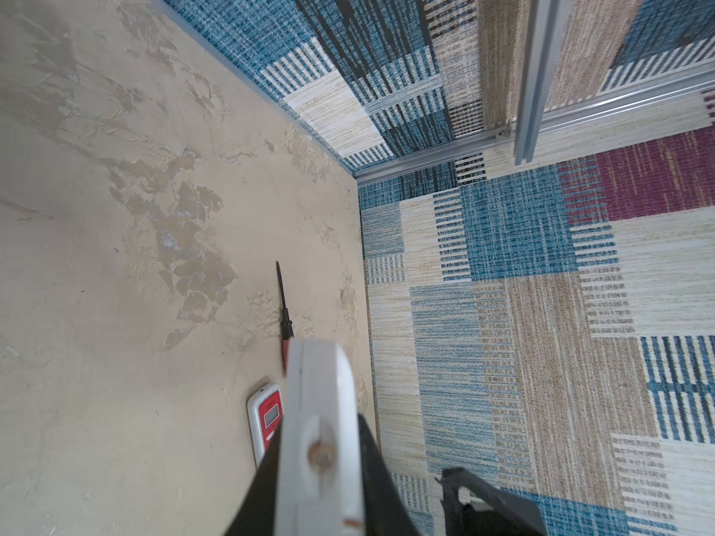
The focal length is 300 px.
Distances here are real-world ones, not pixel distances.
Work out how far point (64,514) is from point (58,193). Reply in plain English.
The distance is about 21.6 centimetres.

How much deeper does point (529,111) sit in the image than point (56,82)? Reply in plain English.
That's about 31.2 centimetres.

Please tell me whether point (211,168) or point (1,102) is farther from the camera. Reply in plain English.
Point (211,168) is the farther one.

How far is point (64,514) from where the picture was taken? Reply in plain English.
Its depth is about 18.8 centimetres.

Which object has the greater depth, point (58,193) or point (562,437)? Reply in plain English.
Point (562,437) is further away.

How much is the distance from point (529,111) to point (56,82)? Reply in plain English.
I get 60.6 centimetres.

